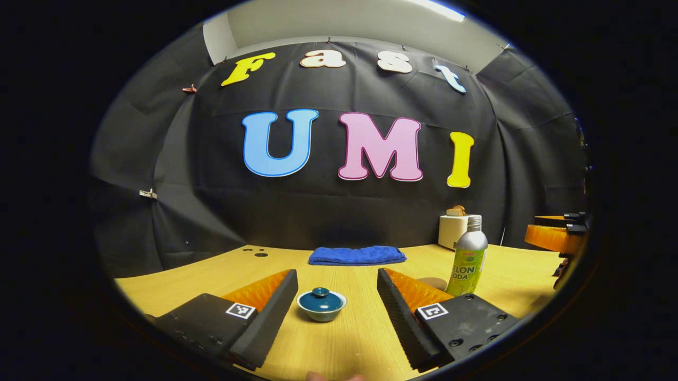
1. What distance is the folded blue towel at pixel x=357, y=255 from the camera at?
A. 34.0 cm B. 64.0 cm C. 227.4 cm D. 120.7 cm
B
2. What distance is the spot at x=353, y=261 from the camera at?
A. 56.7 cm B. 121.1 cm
A
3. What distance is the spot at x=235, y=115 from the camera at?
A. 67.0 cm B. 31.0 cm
A
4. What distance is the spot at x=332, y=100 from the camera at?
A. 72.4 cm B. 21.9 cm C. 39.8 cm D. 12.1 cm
A
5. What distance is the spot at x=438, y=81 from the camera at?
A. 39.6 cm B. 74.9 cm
B
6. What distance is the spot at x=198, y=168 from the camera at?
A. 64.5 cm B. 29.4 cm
A
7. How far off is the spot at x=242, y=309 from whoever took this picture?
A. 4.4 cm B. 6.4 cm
B
